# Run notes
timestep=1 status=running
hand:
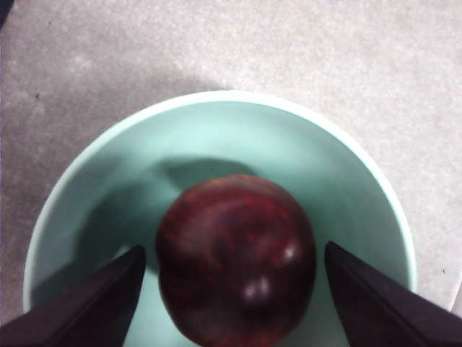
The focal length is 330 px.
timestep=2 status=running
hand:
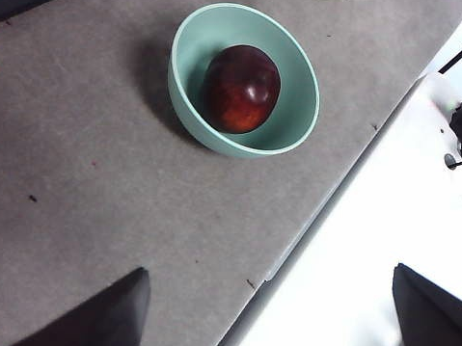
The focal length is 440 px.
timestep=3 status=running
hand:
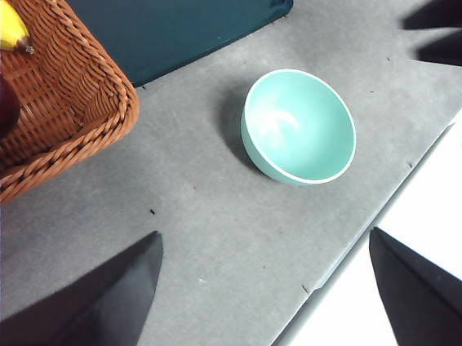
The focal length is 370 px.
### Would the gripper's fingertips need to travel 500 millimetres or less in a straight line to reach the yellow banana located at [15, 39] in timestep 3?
yes

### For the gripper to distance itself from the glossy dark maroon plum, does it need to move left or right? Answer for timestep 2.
right

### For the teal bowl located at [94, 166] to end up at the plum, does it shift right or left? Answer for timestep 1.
right

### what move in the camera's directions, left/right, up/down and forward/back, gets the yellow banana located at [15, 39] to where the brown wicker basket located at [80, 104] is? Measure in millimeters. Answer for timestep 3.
36 millimetres to the right, 46 millimetres down and 28 millimetres forward

